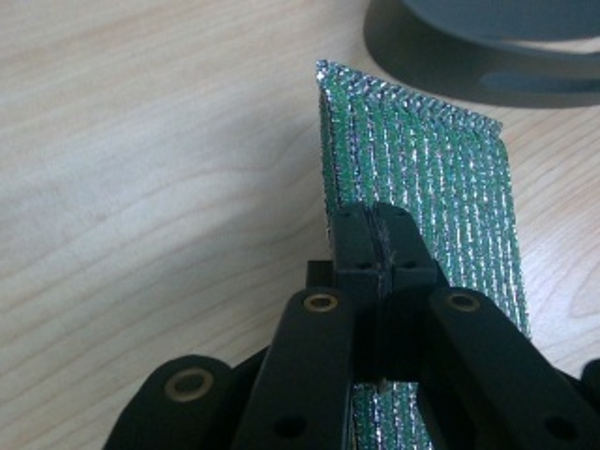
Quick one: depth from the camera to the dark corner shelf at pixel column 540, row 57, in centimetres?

14.4 centimetres.

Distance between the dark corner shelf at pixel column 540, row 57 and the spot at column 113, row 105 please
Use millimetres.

168 millimetres.

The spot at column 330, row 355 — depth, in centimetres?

6.1 centimetres.

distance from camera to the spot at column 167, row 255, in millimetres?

163 millimetres.

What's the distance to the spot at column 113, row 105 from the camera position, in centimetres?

17.2 centimetres.

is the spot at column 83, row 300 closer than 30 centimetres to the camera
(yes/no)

Yes.

